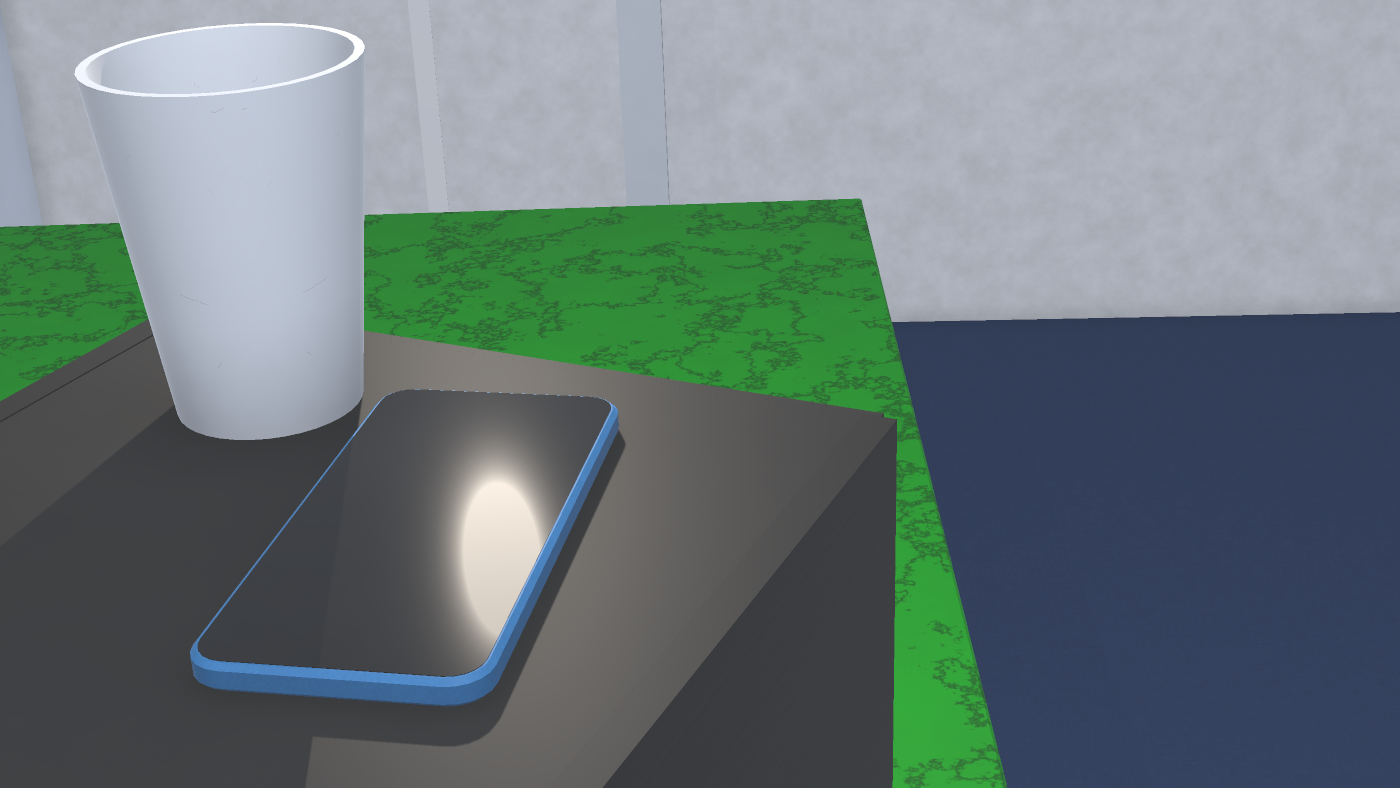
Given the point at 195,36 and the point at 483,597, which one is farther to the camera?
the point at 195,36

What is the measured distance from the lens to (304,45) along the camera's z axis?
585mm

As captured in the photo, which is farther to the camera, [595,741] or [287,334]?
[287,334]

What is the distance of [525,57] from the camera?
12.040ft

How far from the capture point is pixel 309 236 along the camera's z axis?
0.548 m

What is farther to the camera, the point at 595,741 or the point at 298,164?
the point at 298,164

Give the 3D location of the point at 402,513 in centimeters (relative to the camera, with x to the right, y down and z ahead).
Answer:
(-8.1, 3.3, 50.9)

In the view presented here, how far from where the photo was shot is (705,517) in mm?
518

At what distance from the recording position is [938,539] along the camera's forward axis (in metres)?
1.159

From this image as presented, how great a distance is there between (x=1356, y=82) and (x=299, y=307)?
3440 mm

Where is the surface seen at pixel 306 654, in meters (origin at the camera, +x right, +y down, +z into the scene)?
(-0.094, 0.063, 0.446)

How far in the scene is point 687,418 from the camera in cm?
57.6

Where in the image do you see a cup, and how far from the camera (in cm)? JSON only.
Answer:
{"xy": [242, 215], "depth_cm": 53.4}

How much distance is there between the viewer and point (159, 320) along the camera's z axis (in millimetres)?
562

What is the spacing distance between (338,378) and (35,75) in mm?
3423

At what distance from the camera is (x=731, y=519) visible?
0.517 m

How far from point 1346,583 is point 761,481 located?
2560 millimetres

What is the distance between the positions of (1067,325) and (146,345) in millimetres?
3335
